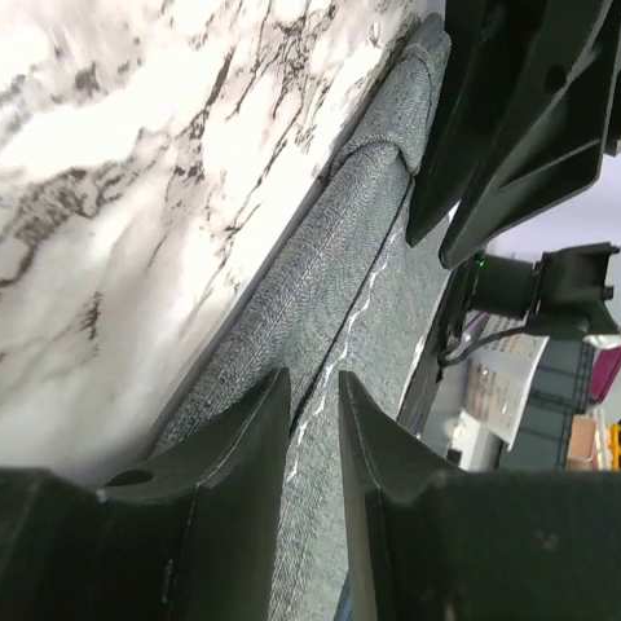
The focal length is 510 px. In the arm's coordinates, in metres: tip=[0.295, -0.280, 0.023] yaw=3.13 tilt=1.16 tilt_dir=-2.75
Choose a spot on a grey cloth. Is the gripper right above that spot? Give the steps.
Grey cloth: at (344, 298)
Going straight down, the gripper lands at: (293, 377)
Offset right in the picture ≈ 0.035 m
Offset up in the picture ≈ 0.010 m
Picture right, in the arm's axes = (cos(yaw), sin(yaw)) = (cos(3.13), sin(3.13)) = (-1.000, 0.012)
Picture up, in the arm's axes = (-sin(yaw), cos(yaw)) = (-0.012, -1.000)
Move = offset right * picture right + offset up * picture up = 0.035 * (-1.000, 0.012) + 0.010 * (-0.012, -1.000) = (-0.035, -0.010) m
New position = tip + move = (0.295, -0.280) + (-0.035, -0.010) = (0.260, -0.290) m
Length of the move = sqrt((-0.035)^2 + (-0.010)^2) = 0.036 m
Lined up (within 0.02 m)? 0.036 >= 0.02, so no
